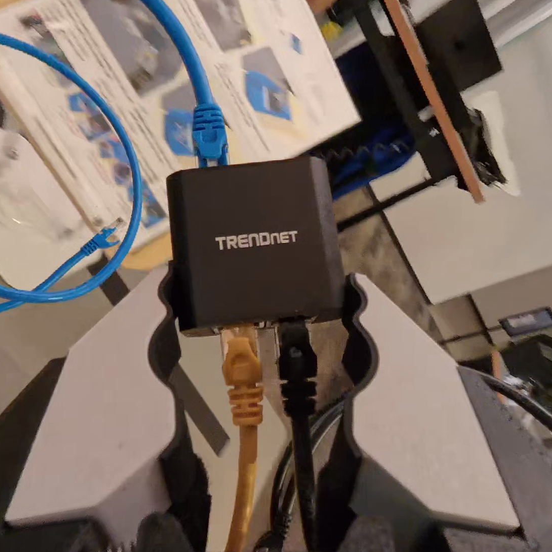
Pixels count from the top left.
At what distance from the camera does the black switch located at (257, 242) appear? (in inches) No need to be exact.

Looks like 5 inches.

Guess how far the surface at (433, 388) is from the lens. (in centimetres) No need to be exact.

Roughly 8 centimetres from the viewpoint.

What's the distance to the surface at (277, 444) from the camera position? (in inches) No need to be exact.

33 inches from the camera.

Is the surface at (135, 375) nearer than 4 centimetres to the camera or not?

No

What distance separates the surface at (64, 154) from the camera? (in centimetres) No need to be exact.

Close to 46 centimetres.

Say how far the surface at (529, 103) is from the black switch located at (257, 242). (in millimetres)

4663 millimetres or so.

